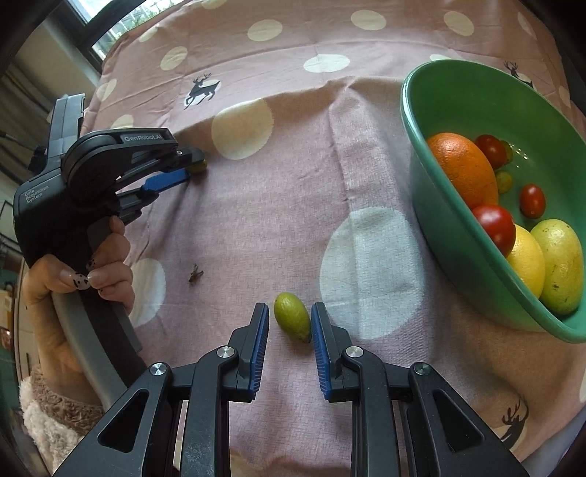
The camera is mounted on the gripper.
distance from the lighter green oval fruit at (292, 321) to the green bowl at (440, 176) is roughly 0.09 m
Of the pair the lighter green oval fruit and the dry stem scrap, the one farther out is the dry stem scrap.
